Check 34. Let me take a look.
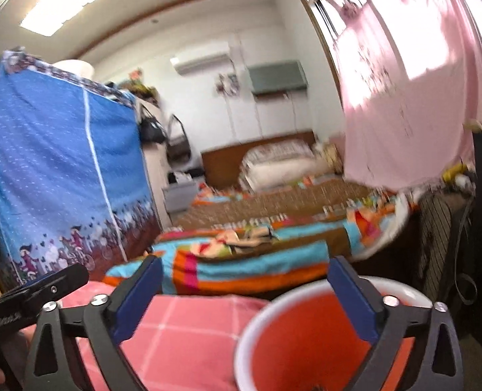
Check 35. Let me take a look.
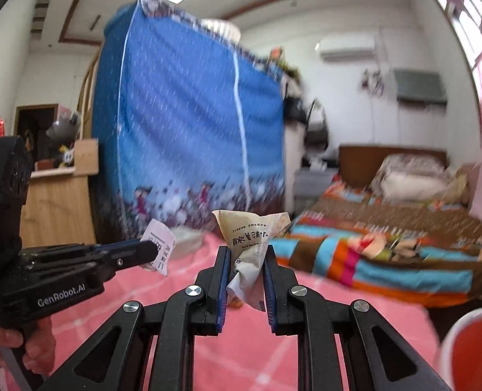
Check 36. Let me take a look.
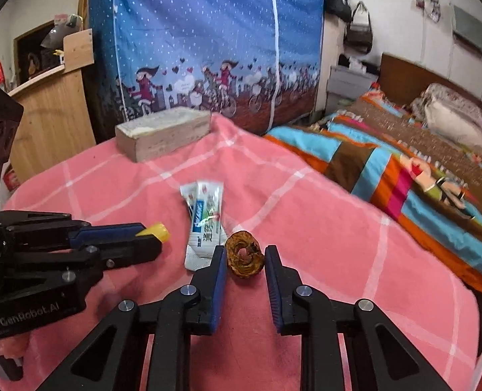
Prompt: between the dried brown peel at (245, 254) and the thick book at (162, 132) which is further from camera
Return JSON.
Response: {"estimate": "thick book"}

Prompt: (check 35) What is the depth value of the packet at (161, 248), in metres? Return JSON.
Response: {"estimate_m": 0.17}

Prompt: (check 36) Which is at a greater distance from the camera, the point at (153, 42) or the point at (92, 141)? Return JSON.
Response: {"estimate": "point at (92, 141)"}

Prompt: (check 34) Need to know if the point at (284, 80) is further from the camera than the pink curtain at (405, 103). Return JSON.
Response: {"estimate": true}

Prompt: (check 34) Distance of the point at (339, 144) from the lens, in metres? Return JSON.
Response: {"estimate_m": 1.80}

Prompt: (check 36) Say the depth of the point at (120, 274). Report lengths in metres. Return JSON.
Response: {"estimate_m": 0.11}

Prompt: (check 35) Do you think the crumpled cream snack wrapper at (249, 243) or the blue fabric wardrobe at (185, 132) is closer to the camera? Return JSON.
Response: {"estimate": "crumpled cream snack wrapper"}

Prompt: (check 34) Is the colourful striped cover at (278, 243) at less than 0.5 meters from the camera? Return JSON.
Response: {"estimate": false}

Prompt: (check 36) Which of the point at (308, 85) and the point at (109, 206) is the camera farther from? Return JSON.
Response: {"estimate": "point at (308, 85)"}

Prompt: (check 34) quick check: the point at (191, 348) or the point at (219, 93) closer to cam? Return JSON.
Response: {"estimate": "point at (191, 348)"}

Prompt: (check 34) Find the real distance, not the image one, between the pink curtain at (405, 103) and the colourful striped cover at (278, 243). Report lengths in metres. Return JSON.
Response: {"estimate_m": 1.01}

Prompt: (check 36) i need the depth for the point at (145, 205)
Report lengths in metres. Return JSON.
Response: {"estimate_m": 0.17}

